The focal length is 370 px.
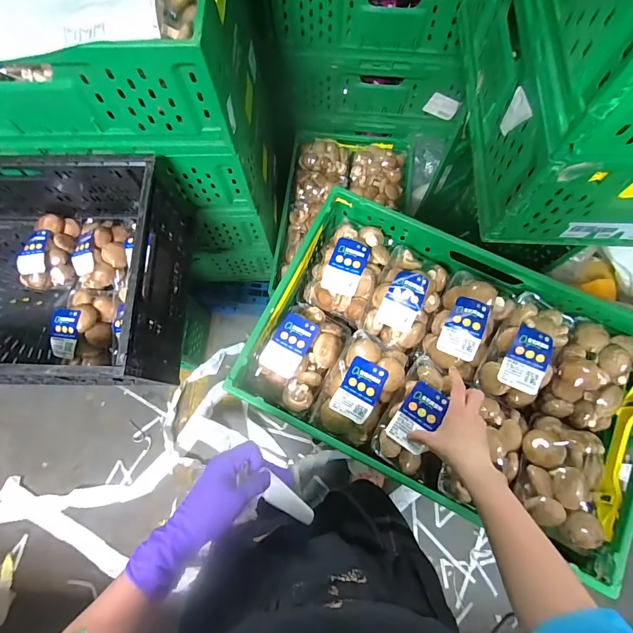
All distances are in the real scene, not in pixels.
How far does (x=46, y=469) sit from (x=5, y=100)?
3.924 feet

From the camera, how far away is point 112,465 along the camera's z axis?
1261 mm

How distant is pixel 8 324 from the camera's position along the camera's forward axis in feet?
2.626

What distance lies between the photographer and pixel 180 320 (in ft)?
2.557

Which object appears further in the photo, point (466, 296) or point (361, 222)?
point (361, 222)

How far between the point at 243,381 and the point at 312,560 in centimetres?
26.6

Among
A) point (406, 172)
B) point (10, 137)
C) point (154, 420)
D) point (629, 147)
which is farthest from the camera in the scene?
point (154, 420)

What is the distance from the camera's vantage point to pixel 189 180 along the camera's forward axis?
2.448ft

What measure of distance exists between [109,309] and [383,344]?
0.561 meters

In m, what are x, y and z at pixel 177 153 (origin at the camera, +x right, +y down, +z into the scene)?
(-0.259, -0.304, 0.685)

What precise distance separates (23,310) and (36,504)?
847 mm

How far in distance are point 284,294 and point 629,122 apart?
49.1cm

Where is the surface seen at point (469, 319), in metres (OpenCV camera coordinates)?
(0.242, 0.004, 0.584)

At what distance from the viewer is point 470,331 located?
579 mm

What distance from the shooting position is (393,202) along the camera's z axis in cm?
115.8

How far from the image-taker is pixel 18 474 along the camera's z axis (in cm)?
125.8

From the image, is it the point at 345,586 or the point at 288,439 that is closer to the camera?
the point at 345,586

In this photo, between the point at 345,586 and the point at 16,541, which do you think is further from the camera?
the point at 16,541

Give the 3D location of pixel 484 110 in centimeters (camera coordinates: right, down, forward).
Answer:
(30.3, -37.3, 66.6)

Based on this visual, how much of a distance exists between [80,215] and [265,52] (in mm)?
610

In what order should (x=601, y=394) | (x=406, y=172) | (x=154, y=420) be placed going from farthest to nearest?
(x=154, y=420)
(x=406, y=172)
(x=601, y=394)

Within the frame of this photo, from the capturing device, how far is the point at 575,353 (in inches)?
23.18

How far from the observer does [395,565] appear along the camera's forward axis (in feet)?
1.507
